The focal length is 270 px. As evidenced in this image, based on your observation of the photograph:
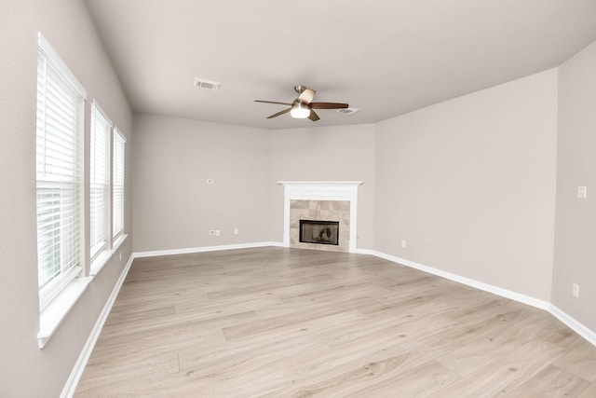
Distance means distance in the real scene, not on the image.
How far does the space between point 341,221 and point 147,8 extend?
4.73 m

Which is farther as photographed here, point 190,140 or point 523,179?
point 190,140

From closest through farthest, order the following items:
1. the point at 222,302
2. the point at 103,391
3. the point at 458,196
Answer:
the point at 103,391
the point at 222,302
the point at 458,196

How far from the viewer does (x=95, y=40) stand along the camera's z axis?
232 centimetres

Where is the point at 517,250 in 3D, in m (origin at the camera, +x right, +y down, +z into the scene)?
(2.67, 0.62, 3.33)

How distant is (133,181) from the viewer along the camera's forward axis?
5016mm

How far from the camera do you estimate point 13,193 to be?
1120 millimetres

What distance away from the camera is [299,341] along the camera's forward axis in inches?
93.3

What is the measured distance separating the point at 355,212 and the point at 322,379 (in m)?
4.13

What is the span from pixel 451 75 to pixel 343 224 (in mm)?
3415

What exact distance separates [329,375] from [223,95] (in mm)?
3670

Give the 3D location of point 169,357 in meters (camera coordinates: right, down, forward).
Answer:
(-0.99, 1.22, 2.11)

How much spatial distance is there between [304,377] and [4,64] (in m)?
2.29

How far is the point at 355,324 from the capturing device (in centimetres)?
269

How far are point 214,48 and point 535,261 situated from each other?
13.9ft

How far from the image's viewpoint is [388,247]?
208 inches

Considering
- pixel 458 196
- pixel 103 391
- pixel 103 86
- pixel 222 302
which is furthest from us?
pixel 458 196

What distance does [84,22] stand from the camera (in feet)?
6.66

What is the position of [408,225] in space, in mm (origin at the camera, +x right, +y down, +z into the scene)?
(1969, 465, 4879)

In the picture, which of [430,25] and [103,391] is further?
[430,25]

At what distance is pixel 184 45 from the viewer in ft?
8.58

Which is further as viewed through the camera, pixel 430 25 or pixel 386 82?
pixel 386 82

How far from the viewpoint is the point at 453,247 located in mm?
4094
